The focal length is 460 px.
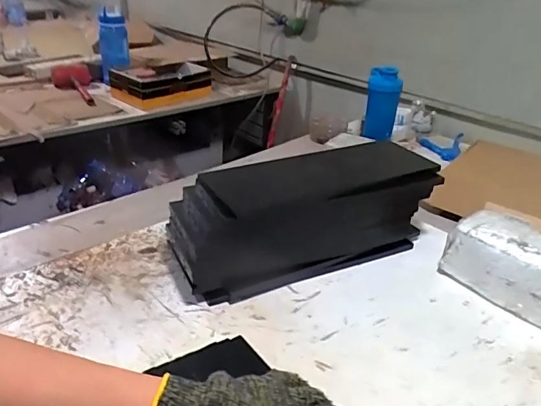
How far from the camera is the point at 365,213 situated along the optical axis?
0.76 meters

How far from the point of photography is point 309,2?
1841mm

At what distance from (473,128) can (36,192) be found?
63.15 inches

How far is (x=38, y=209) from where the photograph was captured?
5.841ft

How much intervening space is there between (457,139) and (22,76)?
68.01 inches

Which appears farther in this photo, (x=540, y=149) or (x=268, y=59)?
(x=268, y=59)

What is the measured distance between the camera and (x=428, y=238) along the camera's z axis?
911 mm

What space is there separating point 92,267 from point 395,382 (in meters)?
0.51

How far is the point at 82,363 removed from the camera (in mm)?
352

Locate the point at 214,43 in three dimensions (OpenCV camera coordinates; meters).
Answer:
(-0.317, -0.904, 2.581)

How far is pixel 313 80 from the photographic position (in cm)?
198.1

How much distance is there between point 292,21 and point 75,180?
3.715 feet

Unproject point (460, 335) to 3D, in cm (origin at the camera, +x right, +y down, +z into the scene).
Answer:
(27.8, 19.3, 66.6)

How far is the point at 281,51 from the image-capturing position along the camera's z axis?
2041 mm

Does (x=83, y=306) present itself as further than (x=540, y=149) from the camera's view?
No

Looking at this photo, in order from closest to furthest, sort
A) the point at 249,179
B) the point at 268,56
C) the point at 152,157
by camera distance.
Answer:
the point at 249,179 < the point at 268,56 < the point at 152,157

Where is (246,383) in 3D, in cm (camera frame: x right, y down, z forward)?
(-1.9, 14.3, 35.9)

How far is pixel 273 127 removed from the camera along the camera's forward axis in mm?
2091

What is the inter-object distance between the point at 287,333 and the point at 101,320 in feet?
0.88

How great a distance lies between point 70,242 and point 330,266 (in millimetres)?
480

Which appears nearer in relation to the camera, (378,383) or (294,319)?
(378,383)

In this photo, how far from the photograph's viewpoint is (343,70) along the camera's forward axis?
171.8 centimetres

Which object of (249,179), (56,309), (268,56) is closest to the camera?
(56,309)
